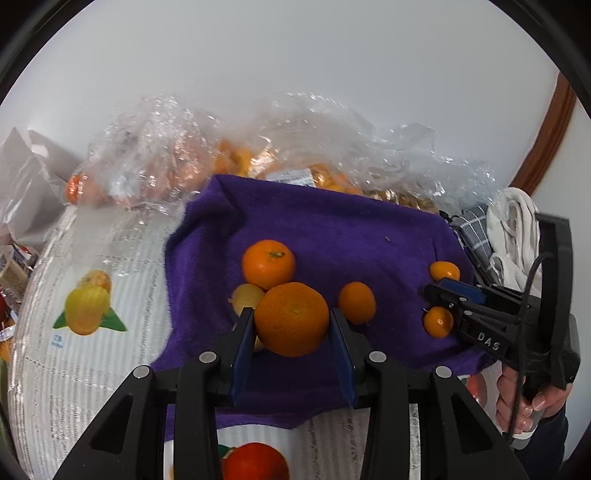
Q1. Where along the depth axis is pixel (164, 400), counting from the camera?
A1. 2.4 inches

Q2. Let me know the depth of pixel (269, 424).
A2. 4.9 inches

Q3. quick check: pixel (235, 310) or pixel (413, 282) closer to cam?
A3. Pixel (235, 310)

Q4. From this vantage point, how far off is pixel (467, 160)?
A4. 12.9 inches

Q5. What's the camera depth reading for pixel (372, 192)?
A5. 11.4 inches

